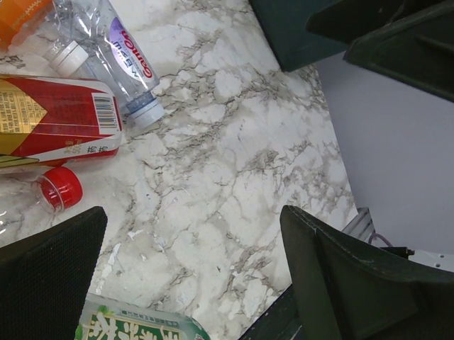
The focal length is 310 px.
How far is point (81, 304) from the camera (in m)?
0.12
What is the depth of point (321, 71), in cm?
78.5
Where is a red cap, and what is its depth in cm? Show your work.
Pixel: (61, 176)
Edges: (55, 168), (77, 202)
Size in the image = sqrt((77 - 55)^2 + (202 - 168)^2) = 40 px
Actual size ≈ 3.0 cm
Distance from the camera = focal length * actual size / size in the image = 310 * 3.0 / 40 = 23.2 cm
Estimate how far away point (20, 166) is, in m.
0.21
